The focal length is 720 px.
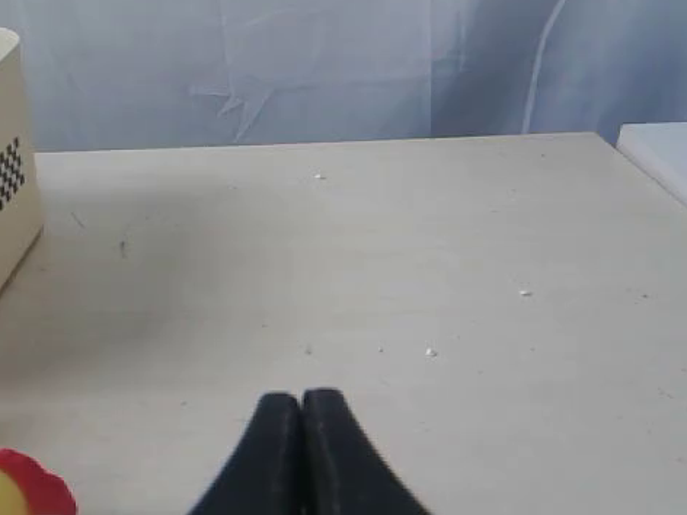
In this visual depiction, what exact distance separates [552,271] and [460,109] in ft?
1.036

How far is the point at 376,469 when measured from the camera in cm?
9.1

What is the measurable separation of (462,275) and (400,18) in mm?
339

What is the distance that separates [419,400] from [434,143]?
35.0cm

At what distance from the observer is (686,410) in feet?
1.295

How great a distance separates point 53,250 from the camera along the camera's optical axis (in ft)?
1.603

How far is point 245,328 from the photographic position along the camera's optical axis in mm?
430

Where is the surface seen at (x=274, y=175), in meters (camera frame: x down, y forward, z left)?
(-0.070, 0.610, 0.059)

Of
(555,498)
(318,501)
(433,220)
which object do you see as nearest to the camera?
(318,501)

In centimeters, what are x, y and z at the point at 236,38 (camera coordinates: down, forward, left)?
(-22.0, 71.6, 10.8)

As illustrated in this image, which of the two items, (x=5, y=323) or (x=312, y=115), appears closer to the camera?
(x=5, y=323)

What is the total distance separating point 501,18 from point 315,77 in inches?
7.62

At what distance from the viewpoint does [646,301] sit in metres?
0.480

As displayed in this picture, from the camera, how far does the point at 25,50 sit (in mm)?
704

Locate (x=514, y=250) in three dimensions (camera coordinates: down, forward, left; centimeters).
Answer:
(-0.5, 52.4, -12.2)

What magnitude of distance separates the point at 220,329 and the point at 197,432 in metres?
0.084

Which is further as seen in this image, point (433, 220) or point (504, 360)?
point (433, 220)

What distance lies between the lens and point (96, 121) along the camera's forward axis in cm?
74.6

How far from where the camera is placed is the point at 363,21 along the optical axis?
71.8 centimetres

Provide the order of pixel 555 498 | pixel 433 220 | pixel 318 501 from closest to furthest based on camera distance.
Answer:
pixel 318 501 → pixel 555 498 → pixel 433 220

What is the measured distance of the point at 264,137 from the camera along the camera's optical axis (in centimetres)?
77.0

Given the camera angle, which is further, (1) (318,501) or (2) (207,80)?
(2) (207,80)

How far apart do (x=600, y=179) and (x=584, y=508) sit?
1.194 feet
